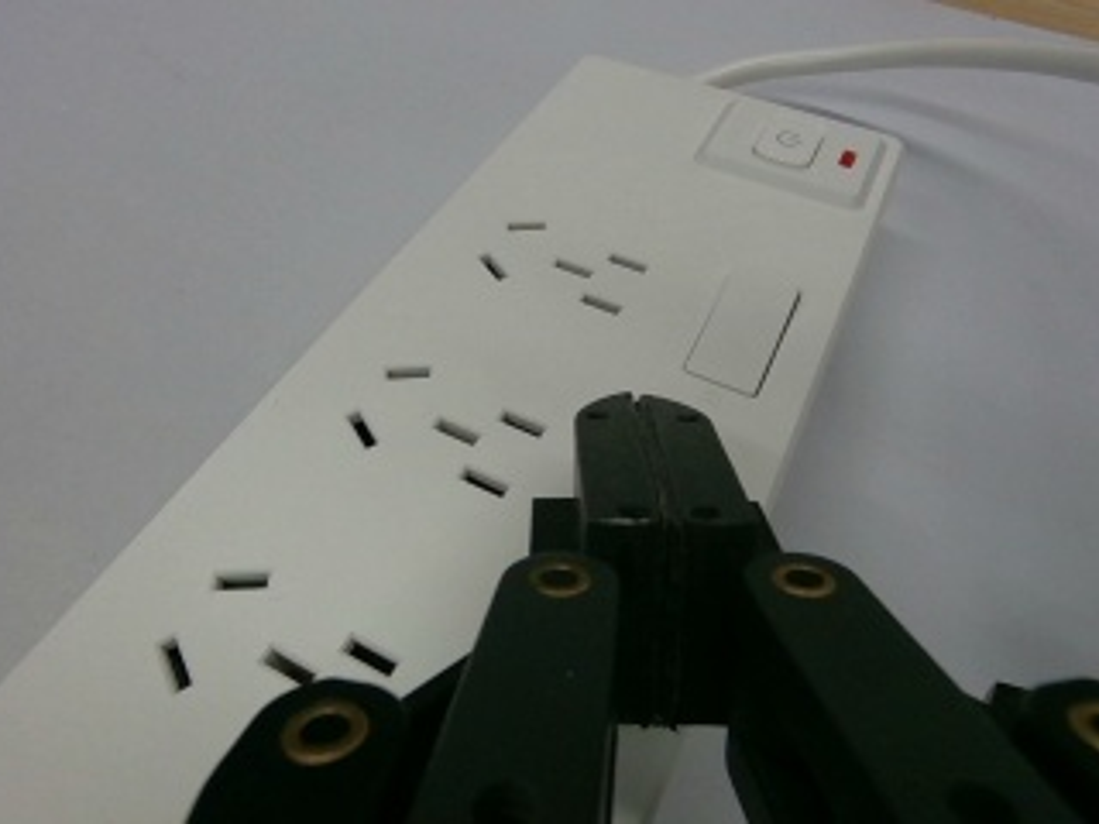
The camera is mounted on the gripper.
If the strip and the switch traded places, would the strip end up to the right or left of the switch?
right

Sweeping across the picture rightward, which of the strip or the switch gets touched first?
the strip

